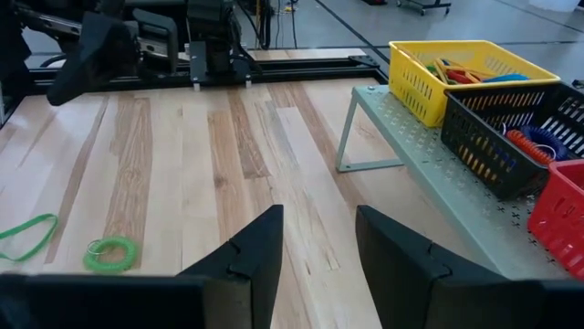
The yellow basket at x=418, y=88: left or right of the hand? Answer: I'm going with right.
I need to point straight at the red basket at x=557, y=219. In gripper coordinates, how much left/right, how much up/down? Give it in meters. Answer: Move 0.17 m right and 0.05 m down.
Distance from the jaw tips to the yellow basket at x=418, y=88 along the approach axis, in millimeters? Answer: 235 mm ahead.
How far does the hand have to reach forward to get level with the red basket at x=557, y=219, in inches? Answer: 3 in in the pointing direction.
